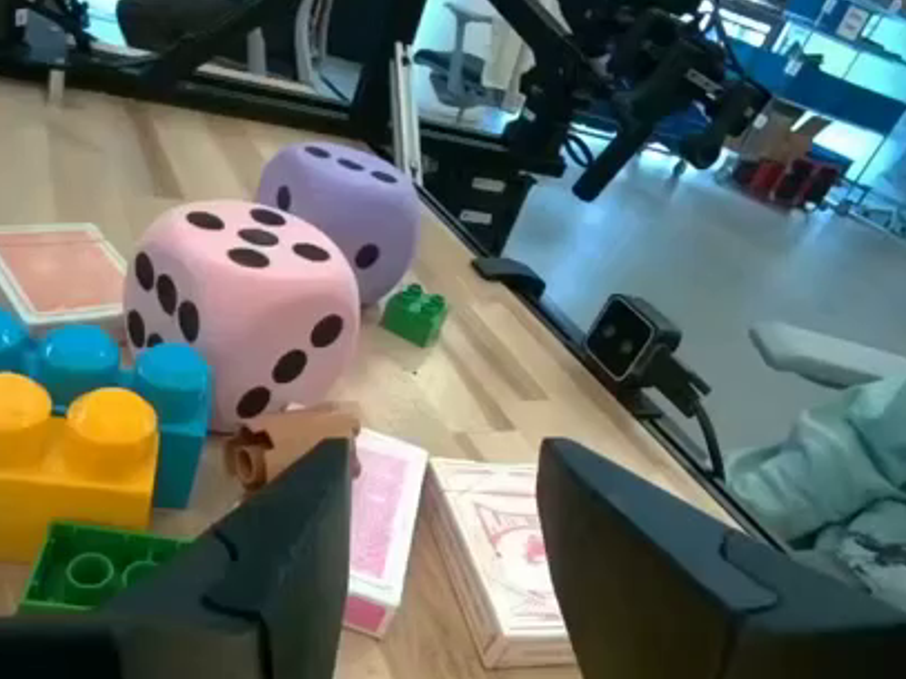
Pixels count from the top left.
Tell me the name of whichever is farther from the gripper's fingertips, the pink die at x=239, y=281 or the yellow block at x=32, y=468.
The pink die.

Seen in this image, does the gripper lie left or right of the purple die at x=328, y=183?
Right.

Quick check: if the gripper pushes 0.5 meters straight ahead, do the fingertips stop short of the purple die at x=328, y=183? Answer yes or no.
No.

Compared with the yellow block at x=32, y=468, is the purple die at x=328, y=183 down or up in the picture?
Up.

